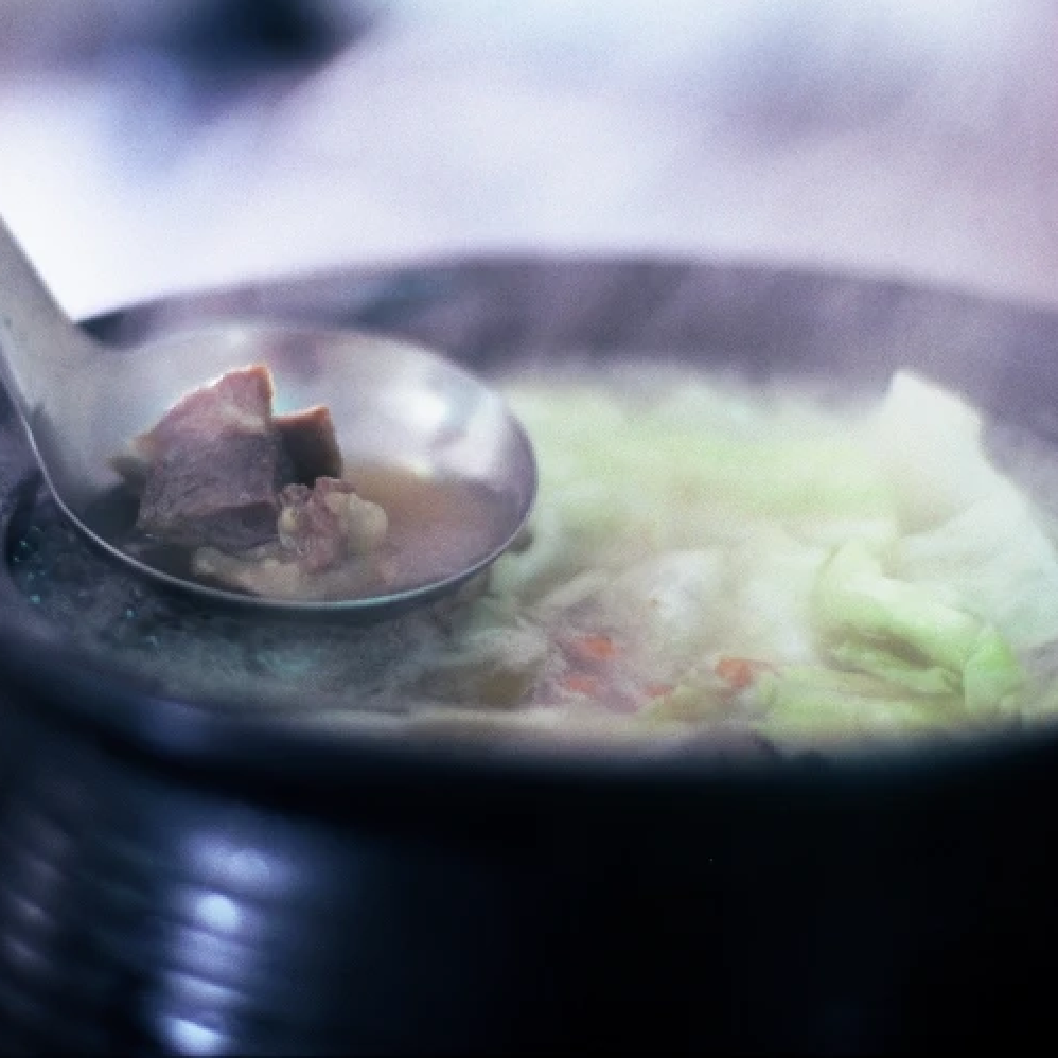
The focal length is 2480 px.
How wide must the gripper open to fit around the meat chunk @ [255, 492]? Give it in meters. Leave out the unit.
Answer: 0.040
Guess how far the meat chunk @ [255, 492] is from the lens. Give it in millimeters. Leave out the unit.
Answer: 483
